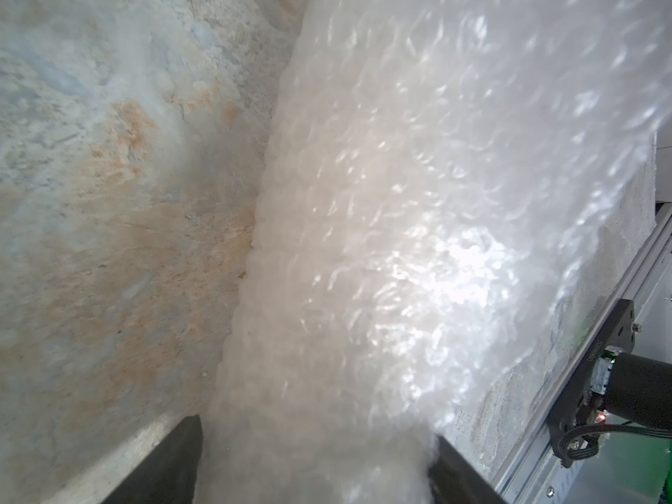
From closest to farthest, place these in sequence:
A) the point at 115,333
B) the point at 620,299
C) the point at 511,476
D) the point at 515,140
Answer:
the point at 515,140
the point at 115,333
the point at 511,476
the point at 620,299

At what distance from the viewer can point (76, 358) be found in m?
0.082

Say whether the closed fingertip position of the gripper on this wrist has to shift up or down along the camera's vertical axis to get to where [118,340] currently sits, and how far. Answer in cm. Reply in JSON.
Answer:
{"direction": "up", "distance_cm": 2.4}

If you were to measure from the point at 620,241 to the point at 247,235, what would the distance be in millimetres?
473

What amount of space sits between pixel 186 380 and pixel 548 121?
131mm

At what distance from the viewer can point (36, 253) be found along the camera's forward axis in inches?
2.94

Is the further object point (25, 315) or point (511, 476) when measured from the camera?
point (511, 476)

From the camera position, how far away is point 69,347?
0.264 ft

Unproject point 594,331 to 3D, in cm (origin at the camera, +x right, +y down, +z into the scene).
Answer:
(29.7, 8.7, 36.0)

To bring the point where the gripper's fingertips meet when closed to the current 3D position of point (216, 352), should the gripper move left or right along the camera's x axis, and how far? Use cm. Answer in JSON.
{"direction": "left", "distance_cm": 3.8}

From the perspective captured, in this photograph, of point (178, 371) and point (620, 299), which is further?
point (620, 299)

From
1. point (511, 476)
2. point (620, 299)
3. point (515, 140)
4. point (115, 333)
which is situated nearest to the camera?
point (515, 140)

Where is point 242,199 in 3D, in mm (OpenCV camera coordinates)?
(-38, -19, 109)

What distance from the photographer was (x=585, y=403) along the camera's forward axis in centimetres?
32.5

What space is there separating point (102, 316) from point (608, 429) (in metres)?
0.463

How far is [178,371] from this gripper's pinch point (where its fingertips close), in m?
0.051

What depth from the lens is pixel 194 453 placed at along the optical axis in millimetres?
81

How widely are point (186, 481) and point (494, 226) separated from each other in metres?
0.105

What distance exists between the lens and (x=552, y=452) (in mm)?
325

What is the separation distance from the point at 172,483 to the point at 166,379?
0.038 meters

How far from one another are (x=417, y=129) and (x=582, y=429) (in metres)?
0.394

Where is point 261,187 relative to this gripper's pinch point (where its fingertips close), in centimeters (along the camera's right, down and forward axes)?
(-2.1, -7.7, 2.0)

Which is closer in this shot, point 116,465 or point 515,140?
point 515,140

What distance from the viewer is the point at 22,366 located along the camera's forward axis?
0.075 meters

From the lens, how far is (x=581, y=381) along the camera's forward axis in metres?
0.322

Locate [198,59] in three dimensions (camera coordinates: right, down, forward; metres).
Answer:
(-0.049, -0.064, 0.096)

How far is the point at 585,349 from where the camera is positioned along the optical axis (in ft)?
1.144
